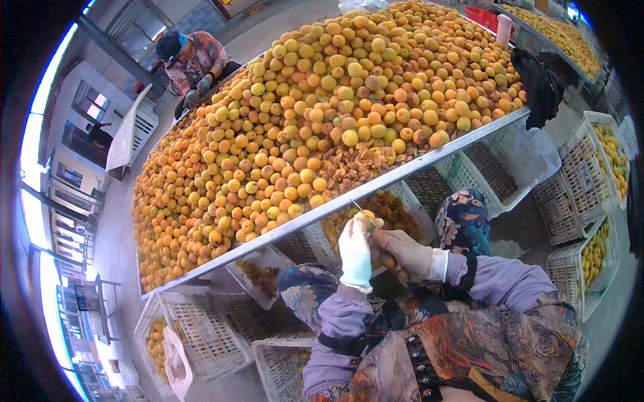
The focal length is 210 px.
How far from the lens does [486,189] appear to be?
21.97 inches

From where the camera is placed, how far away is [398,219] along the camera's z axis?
72.7 centimetres

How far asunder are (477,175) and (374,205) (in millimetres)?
414

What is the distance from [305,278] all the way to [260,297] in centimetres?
57.8

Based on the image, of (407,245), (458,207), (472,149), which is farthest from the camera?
(472,149)

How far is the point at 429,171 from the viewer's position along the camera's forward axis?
0.87 meters

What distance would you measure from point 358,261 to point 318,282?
14.3 centimetres

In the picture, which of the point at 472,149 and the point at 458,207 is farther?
the point at 472,149

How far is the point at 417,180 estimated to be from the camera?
89.0 centimetres

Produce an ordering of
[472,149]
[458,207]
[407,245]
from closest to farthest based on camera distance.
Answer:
[407,245]
[458,207]
[472,149]

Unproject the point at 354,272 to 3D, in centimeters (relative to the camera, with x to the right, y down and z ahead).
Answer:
(4.1, 11.7, 34.4)

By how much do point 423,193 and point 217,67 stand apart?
53.42 inches

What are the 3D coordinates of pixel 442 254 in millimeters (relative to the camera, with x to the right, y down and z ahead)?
(194, 84, 315)

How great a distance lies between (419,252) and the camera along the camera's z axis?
1.073ft

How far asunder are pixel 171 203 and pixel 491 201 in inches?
47.69

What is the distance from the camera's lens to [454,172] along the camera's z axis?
0.73 meters

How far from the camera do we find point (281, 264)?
2.998 ft

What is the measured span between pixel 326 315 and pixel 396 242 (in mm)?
176

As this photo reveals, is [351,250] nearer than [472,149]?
Yes

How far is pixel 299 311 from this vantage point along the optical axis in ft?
1.37

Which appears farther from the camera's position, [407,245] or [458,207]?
[458,207]

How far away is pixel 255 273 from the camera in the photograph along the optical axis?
3.114 feet

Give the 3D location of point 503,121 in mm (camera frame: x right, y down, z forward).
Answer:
(484, -237, 385)
